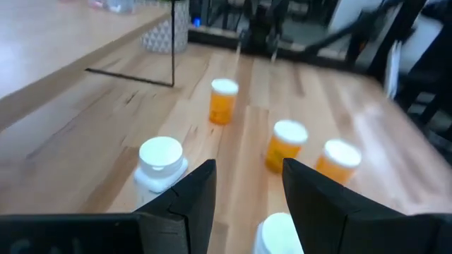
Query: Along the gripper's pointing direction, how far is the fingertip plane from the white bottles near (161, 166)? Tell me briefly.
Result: Looks like 7.9 cm.
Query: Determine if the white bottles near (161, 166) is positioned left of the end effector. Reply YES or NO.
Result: YES
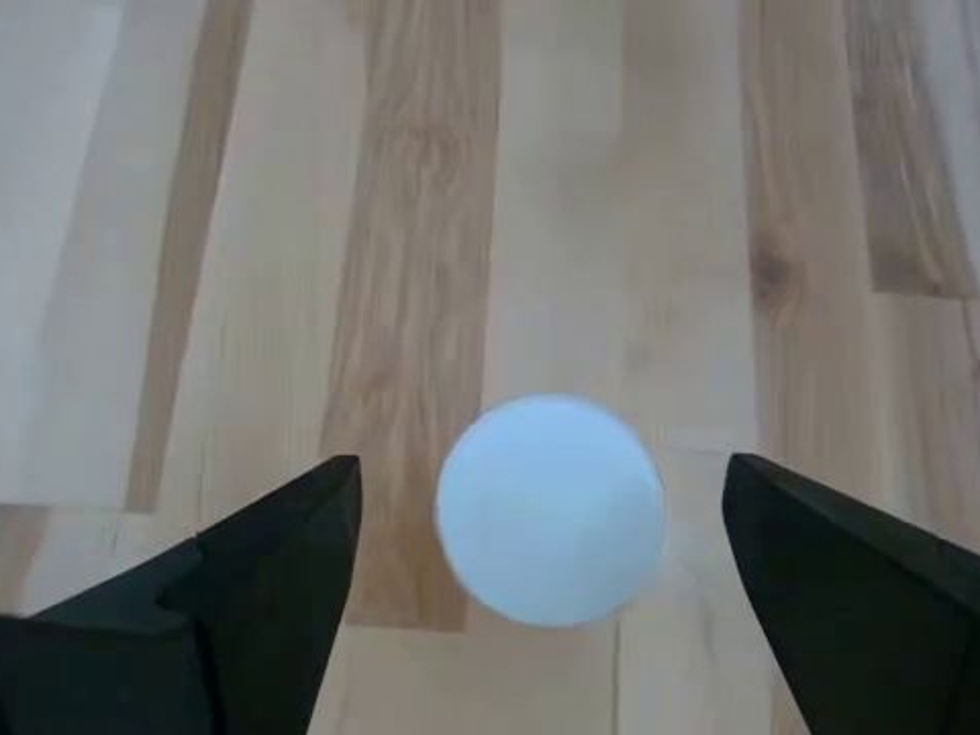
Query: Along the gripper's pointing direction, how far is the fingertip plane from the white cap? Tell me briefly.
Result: Looks like 1.8 cm.
